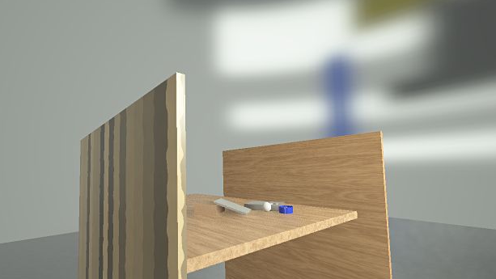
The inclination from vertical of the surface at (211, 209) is 0°.
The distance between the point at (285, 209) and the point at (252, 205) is 17.7 cm.
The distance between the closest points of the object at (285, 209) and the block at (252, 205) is 1.5 cm.
